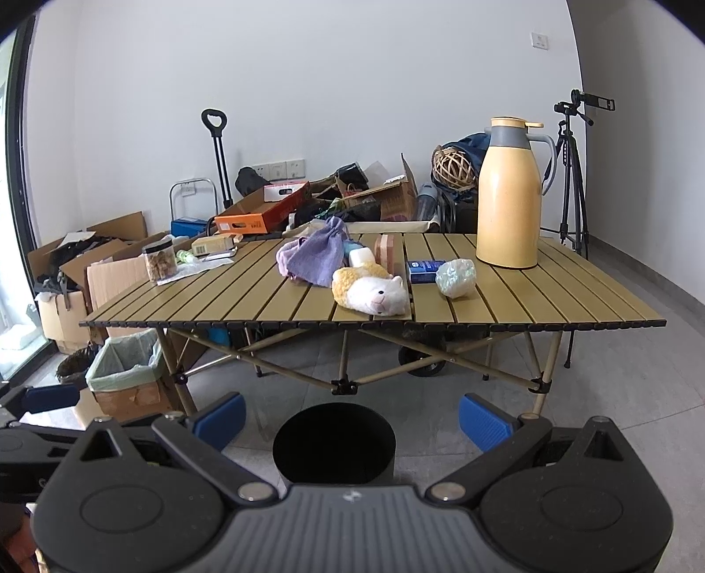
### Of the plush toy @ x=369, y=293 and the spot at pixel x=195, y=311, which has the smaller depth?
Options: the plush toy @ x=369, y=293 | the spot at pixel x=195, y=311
the plush toy @ x=369, y=293

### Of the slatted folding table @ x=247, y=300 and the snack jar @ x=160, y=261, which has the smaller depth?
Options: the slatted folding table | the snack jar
the slatted folding table

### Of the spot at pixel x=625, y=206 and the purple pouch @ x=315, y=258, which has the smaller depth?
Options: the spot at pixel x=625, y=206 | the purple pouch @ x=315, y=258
the purple pouch @ x=315, y=258

